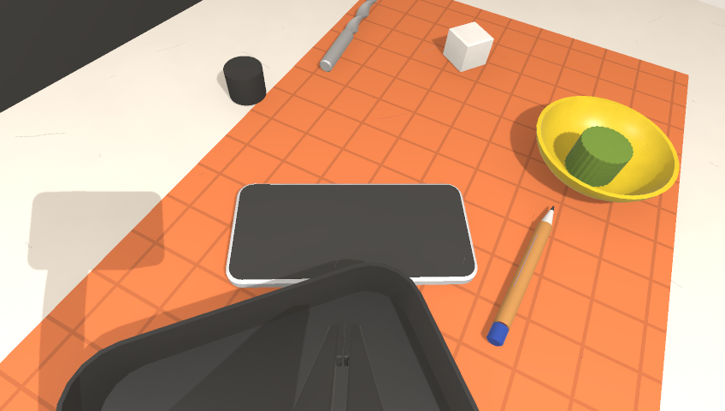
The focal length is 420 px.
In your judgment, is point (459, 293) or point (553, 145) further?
point (553, 145)

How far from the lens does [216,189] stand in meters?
0.29

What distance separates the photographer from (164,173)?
29.4cm

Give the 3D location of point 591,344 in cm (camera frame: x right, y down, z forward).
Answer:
(13.0, 7.9, 24.1)

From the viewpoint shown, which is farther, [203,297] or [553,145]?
[553,145]

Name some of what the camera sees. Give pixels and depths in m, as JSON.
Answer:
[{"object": "cube", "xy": [468, 46], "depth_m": 0.351}, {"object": "cap", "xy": [598, 156], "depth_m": 0.284}, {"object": "bowl", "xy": [643, 134], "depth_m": 0.315}, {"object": "pen", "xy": [520, 282], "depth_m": 0.251}, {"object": "phone", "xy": [349, 232], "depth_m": 0.265}]

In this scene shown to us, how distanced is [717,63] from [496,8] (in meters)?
0.21

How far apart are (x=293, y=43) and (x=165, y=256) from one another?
227mm

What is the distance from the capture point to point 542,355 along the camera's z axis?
23.6 cm

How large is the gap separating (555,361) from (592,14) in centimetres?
37.8

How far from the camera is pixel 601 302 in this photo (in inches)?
10.09

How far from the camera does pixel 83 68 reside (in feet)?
1.15

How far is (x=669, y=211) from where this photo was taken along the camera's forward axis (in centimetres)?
29.9

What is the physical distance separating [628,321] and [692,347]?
0.04 metres

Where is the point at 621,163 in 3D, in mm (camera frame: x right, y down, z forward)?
(172, -28, 282)

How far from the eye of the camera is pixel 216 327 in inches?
8.46

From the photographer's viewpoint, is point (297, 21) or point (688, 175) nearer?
point (688, 175)

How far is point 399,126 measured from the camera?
13.06 inches
